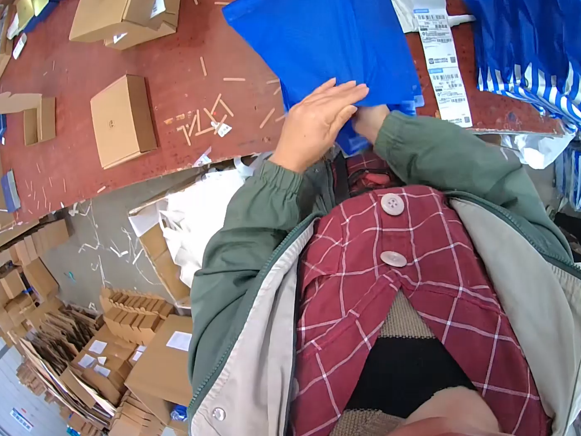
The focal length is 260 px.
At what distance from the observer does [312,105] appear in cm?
28.8

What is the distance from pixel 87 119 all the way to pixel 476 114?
100.8 centimetres

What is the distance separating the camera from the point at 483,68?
0.33 m

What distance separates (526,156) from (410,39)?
88.1 centimetres

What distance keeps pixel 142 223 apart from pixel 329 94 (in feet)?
2.61

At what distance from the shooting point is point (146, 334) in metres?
1.76

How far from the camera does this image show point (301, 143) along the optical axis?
30.3cm

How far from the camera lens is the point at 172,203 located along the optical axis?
870 millimetres

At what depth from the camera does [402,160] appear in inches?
11.87

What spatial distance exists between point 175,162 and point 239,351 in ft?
1.61

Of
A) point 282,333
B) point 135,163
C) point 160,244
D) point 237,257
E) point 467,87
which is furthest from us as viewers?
point 160,244

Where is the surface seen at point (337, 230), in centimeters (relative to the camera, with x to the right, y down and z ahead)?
(4.9, 1.3, 26.4)

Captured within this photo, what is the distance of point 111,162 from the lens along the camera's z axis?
499mm

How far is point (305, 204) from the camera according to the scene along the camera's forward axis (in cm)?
40.7

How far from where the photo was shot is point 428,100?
1.396 feet

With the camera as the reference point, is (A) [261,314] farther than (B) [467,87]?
No

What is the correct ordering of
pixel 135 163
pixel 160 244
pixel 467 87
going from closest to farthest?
pixel 467 87, pixel 135 163, pixel 160 244

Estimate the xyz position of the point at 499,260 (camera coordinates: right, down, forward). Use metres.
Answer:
(0.165, 0.033, 0.150)

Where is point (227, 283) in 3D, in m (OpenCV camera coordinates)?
(-0.076, 0.079, 0.294)

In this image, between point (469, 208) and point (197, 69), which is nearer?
point (469, 208)

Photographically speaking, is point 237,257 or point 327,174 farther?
point 327,174

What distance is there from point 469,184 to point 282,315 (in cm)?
26.4

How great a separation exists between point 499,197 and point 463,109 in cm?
31.9
